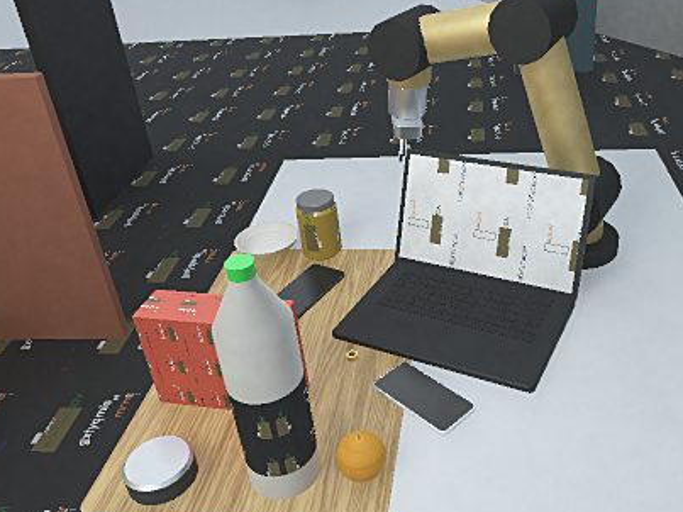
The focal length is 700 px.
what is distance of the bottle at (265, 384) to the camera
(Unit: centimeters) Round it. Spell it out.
Seventy-seven centimetres
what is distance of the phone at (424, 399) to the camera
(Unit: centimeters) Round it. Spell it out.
Ninety-six centimetres
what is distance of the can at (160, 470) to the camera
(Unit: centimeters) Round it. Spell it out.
Eighty-eight centimetres
